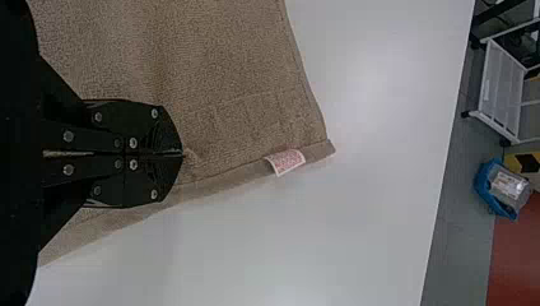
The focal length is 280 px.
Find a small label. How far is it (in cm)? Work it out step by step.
Location: (285, 161)
Edges: (281, 152), (291, 170)
Span in pixels = √((291 - 281)² + (170 - 152)²) = 21 px
True span ≈ 1.8 cm
Distance from the camera = focal length × true span / span in pixels = 280 × 1.8 / 21 = 24.0 cm
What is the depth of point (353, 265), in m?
0.258
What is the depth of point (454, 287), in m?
1.425
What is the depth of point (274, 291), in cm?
22.8
